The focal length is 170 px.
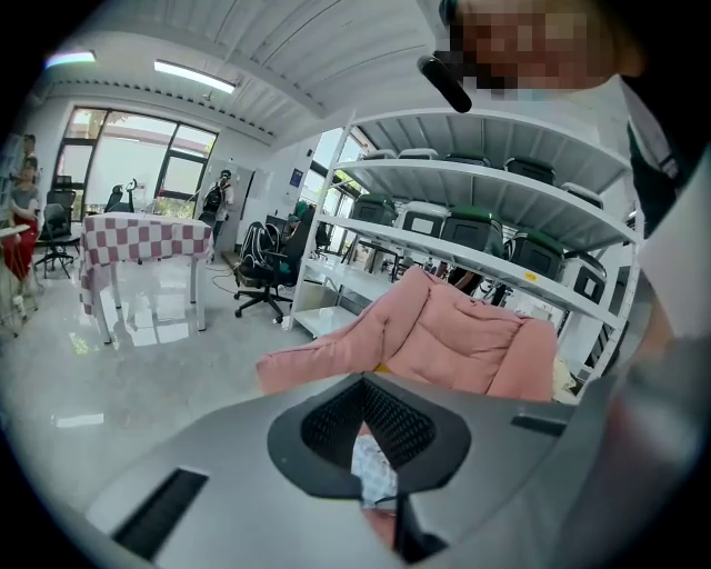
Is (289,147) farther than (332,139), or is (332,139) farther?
(332,139)

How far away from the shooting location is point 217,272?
2031 millimetres

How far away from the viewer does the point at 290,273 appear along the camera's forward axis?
1538 mm

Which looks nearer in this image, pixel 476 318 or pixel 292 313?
pixel 476 318

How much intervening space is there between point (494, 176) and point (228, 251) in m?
4.067

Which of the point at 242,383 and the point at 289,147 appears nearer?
the point at 242,383

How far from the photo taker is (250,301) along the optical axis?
139.8 centimetres

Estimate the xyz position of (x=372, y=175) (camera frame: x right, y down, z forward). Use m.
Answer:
(0.117, -0.819, 1.112)

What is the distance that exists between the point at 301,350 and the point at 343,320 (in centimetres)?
118.4

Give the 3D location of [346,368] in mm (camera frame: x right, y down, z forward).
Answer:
(-29, 222, 416)

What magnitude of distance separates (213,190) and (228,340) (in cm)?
240.7

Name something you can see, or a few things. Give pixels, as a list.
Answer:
- cloth (377, 478)

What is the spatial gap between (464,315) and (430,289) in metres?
0.171

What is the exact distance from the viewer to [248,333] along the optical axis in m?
1.155

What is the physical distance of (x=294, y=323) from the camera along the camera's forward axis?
145.6cm

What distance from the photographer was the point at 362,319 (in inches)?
21.63

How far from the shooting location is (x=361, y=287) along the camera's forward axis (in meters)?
1.037

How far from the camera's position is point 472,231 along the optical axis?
2.287ft
